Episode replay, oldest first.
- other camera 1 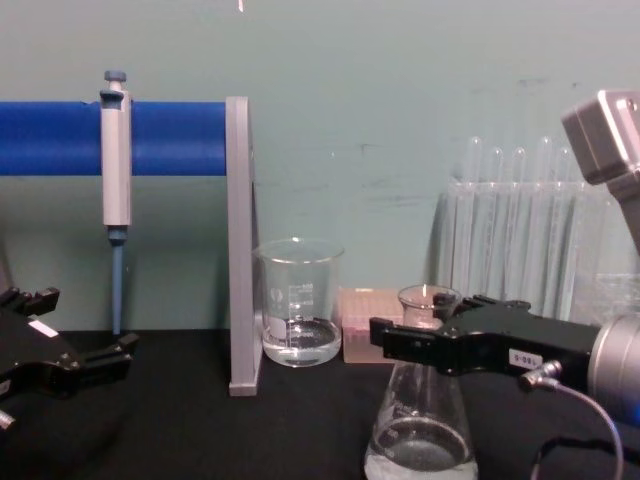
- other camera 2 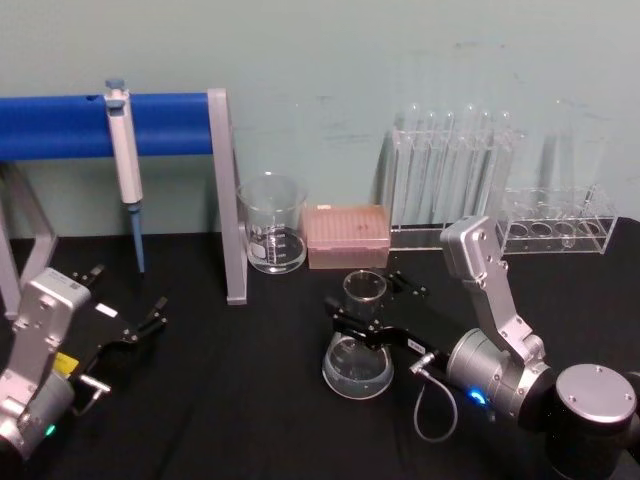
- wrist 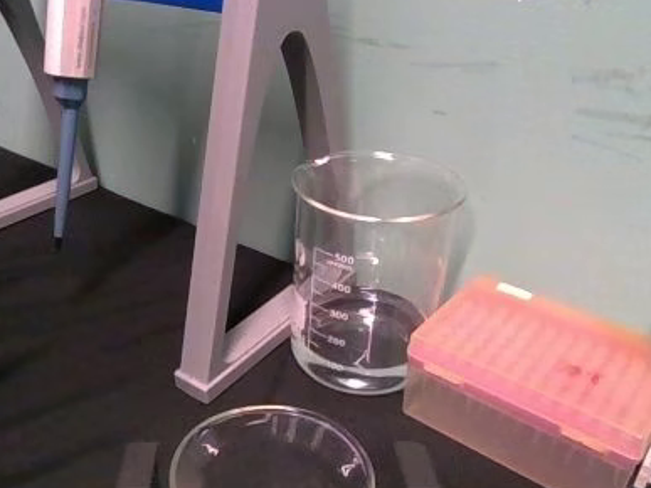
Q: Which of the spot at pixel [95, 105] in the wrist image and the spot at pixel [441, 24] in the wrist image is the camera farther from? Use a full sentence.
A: Comparing how far the spot at pixel [95, 105] in the wrist image and the spot at pixel [441, 24] in the wrist image are from the camera, the farther is the spot at pixel [95, 105] in the wrist image.
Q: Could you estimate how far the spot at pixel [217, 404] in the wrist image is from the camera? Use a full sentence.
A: The spot at pixel [217, 404] in the wrist image sits 0.372 m from the camera.
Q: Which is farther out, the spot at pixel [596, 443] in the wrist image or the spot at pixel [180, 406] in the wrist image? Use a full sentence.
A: From the camera's viewpoint, the farther of the spot at pixel [596, 443] in the wrist image and the spot at pixel [180, 406] in the wrist image is the spot at pixel [180, 406] in the wrist image.
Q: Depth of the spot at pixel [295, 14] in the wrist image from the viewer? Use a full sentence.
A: The distance from the camera to the spot at pixel [295, 14] in the wrist image is 0.333 m.
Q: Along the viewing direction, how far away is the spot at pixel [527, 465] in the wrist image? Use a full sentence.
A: The spot at pixel [527, 465] in the wrist image lies at roughly 0.340 m from the camera.
